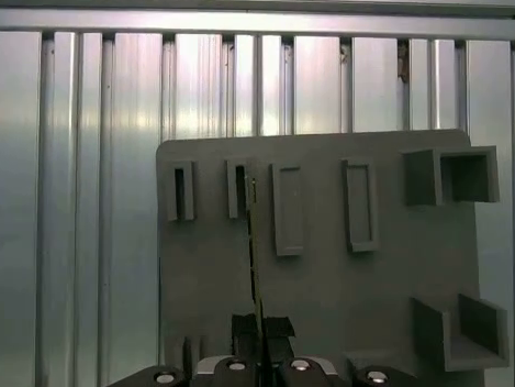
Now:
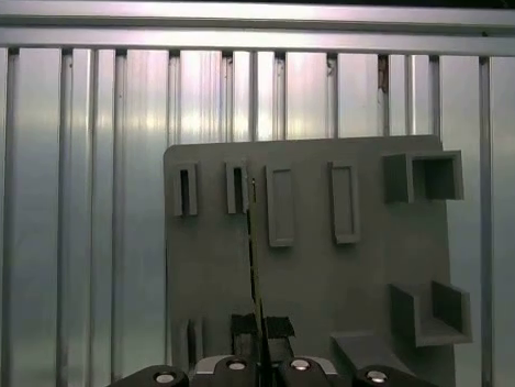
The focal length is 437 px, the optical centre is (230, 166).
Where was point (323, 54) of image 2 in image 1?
[336, 39]
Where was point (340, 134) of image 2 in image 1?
[355, 129]
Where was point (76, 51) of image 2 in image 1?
[58, 34]
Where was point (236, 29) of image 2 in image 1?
[238, 10]
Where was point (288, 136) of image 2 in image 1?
[296, 131]
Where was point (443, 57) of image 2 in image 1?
[470, 42]
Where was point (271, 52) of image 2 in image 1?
[278, 36]
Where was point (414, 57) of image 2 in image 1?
[438, 42]
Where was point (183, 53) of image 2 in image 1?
[179, 37]
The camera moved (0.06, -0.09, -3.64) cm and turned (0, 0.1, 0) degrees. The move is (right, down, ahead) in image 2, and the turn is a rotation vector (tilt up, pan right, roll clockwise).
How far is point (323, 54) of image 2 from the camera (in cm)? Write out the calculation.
Same point in image 1: (336, 39)
Lens distortion: small
Without the rotation = (336, 39) rotated by (0, -0.1, 0) degrees = (335, 39)
Disparity in y = 39 - 54 = -15 px
Pixels from centre = 39 - 166 = -127 px
Depth = (focal length * move down - pixels from centre * move ahead) / disparity = (437 * (-0.09) - (-127) * (-3.64)) / (-15) = (-39.33 - 462.28) / (-15) = -501.61 / (-15) = 33.4 cm
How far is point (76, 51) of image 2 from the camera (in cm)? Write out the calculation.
Same point in image 1: (58, 34)
Lens distortion: small
Without the rotation = (58, 34) rotated by (0, -0.1, 0) degrees = (57, 34)
Disparity in x = 57 - 76 = -19 px
Pixels from centre = 57 - 230 = -173 px
Depth = (focal length * move right - pixels from centre * move ahead) / disparity = (437 * 0.06 - (-173) * (-3.64)) / (-19) = (26.22 - 629.72) / (-19) = -603.5 / (-19) = 31.8 cm
